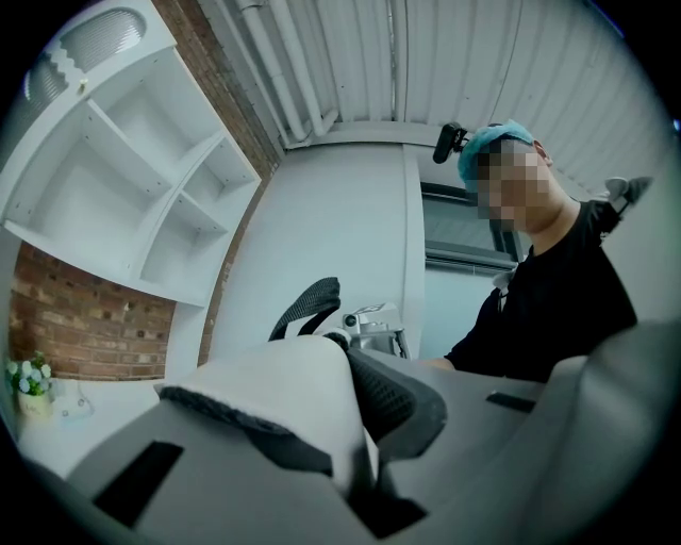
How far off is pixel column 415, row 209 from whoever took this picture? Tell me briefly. Somewhere near 84.5 cm.
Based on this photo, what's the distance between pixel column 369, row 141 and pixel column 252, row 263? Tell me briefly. Estimated: 129.7 cm.
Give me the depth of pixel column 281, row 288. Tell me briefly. 82.8 cm.
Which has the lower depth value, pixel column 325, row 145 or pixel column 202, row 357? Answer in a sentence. Pixel column 202, row 357 is nearer.
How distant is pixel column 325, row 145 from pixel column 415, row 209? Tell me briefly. Close to 104.4 cm.
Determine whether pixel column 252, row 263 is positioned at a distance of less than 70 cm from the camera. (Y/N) N
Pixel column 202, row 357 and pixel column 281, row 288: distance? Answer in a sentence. They're about 67.1 cm apart.
